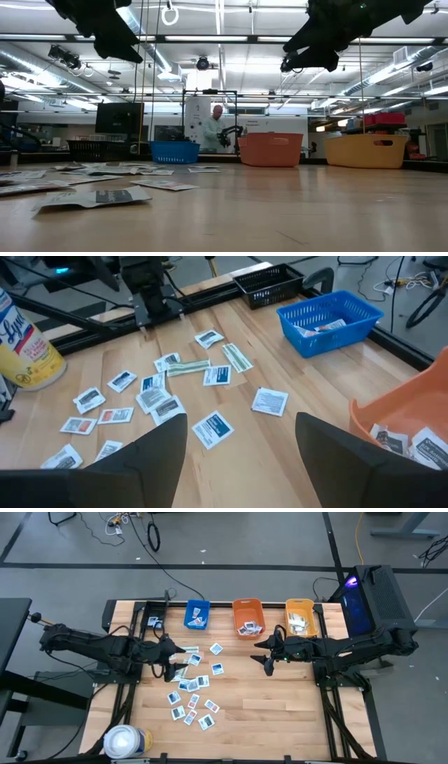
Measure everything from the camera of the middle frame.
<question>What's the actual width across the blue-printed packet at pixel (213, 429)? No need to be exact.</question>
<answer>~5cm</answer>
<question>Depth to the blue-printed packet at pixel (213, 429), please. No need to be exact.</question>
<answer>~35cm</answer>
